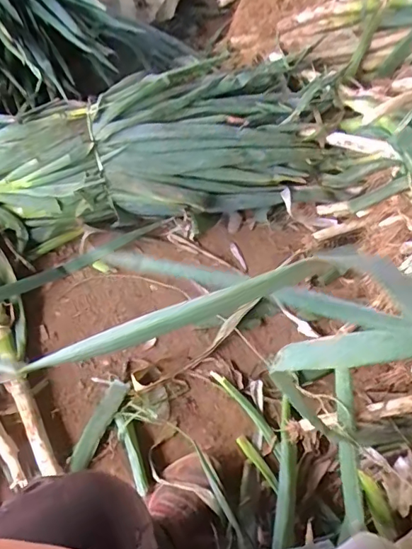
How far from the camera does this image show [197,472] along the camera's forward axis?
69.6 cm

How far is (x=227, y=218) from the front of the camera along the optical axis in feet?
3.324

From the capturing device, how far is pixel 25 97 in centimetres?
101.7

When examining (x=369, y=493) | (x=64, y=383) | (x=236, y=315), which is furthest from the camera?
(x=236, y=315)

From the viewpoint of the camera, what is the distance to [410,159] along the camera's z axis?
0.907 meters

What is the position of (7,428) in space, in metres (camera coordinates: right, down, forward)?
(-0.311, 0.241, 0.729)

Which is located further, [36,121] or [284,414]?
[36,121]

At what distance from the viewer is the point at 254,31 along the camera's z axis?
1.284 metres

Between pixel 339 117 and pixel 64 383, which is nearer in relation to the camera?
pixel 64 383

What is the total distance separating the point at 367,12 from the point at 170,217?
2.307ft

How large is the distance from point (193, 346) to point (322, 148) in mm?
459

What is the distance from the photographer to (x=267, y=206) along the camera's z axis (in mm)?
999

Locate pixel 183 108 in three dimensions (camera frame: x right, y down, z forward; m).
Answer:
(-0.044, -0.318, 0.944)

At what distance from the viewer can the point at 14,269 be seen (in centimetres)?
88.5

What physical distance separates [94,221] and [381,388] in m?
0.608

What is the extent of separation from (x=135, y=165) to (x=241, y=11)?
700mm

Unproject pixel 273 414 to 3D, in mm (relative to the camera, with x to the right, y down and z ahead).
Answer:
(113, 234, 798)

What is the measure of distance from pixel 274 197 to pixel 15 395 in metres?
0.608

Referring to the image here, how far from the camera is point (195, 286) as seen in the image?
0.889m

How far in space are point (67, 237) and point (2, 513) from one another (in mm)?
698

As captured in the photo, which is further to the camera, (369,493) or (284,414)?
(284,414)

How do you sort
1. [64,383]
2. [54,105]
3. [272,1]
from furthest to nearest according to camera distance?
[272,1] → [54,105] → [64,383]

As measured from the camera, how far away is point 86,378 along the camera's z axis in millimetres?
787
